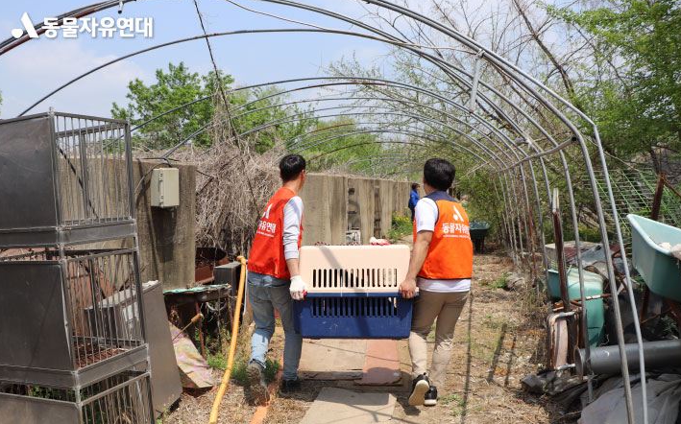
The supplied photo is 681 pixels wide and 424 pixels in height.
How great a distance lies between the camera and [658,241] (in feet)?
14.1

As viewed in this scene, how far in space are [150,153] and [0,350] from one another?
15.8ft

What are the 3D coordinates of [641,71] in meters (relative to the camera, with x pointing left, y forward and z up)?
(-4.41, 8.37, 2.06)

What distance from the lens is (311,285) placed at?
13.7ft

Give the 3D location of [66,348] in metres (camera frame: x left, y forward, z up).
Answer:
(1.45, 3.03, -0.73)

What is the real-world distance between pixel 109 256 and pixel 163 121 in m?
27.5

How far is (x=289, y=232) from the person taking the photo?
435 cm

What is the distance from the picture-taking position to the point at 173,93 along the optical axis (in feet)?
102

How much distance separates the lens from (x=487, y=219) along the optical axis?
606 inches

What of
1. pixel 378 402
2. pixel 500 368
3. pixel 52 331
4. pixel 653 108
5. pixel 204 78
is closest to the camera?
pixel 52 331

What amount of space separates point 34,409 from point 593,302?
183 inches

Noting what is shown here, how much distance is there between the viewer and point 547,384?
4.62 m

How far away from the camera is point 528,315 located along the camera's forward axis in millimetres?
7351

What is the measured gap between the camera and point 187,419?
4211 mm

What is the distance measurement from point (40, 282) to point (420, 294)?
2580mm

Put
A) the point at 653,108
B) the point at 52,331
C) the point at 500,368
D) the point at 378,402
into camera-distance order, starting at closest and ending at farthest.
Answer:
the point at 52,331 < the point at 378,402 < the point at 500,368 < the point at 653,108

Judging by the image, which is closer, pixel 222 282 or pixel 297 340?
pixel 297 340

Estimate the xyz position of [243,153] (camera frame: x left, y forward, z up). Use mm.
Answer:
(1497, 8803, 911)

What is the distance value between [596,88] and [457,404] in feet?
23.7

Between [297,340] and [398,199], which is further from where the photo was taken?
[398,199]

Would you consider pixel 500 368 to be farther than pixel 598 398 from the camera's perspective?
Yes

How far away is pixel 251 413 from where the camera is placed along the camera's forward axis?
4.41 meters

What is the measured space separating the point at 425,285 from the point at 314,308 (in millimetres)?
856
